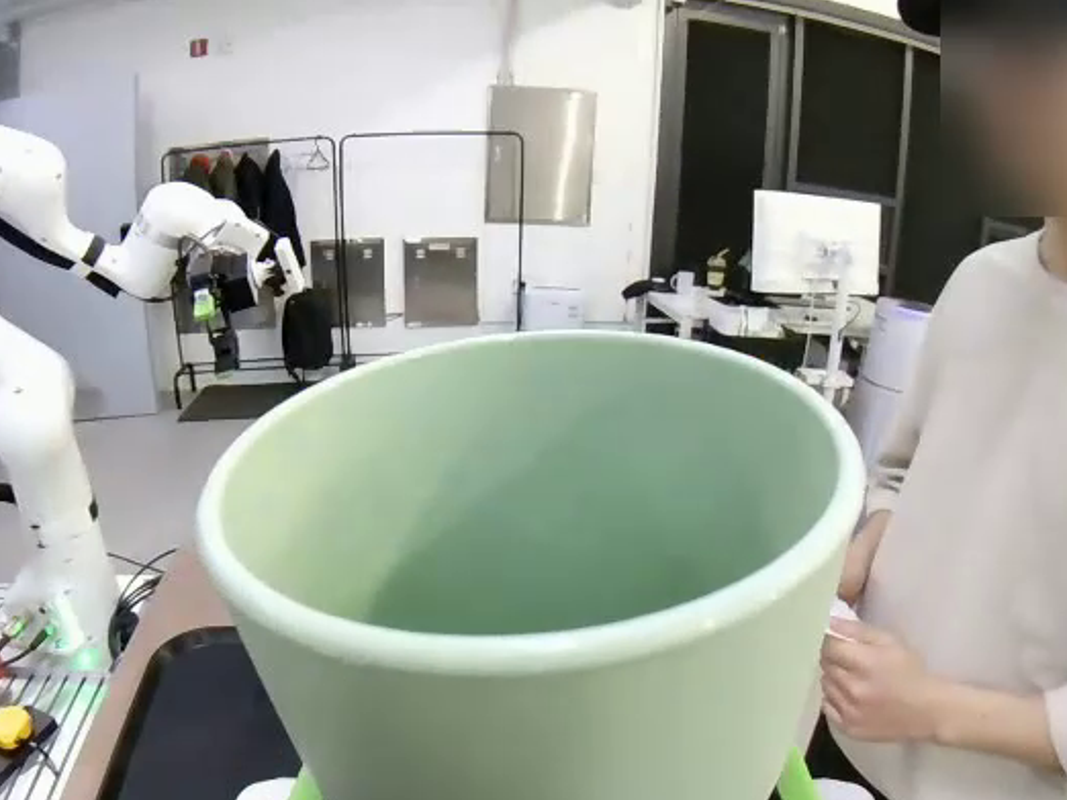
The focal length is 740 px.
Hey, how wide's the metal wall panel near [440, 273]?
41.3 cm.

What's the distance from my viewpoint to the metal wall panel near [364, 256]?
397.0 cm.

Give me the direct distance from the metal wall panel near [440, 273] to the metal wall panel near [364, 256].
44.6 cm.

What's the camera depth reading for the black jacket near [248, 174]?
345.8 cm.

